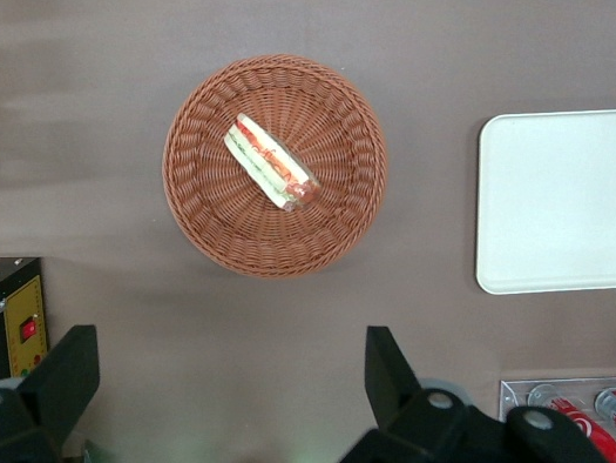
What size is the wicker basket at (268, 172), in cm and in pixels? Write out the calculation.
Actual size ≈ 27.6 cm
Edges: (195, 246), (354, 87)
Apparent size = √((354 − 195)² + (246 − 87)²) = 225 px
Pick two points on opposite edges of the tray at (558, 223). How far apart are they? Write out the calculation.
Actual size ≈ 25.3 cm
Edges: (558, 113), (558, 290)
Apparent size = 290 − 113 = 177 px
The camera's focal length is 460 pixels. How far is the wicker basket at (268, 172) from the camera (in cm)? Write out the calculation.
Distance from the camera = focal length × actual size / apparent size = 460 × 27.6 / 225 = 56.4 cm
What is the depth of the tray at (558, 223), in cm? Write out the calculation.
Distance from the camera = focal length × actual size / apparent size = 460 × 25.3 / 177 = 65.8 cm
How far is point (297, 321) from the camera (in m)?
0.656
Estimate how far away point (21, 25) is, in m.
0.583
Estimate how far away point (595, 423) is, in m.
0.669
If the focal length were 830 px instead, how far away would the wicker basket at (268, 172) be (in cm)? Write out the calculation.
Distance from the camera = focal length × actual size / apparent size = 830 × 27.6 / 225 = 101.8 cm
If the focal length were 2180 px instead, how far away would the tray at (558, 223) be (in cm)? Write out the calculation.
Distance from the camera = focal length × actual size / apparent size = 2180 × 25.3 / 177 = 311.6 cm
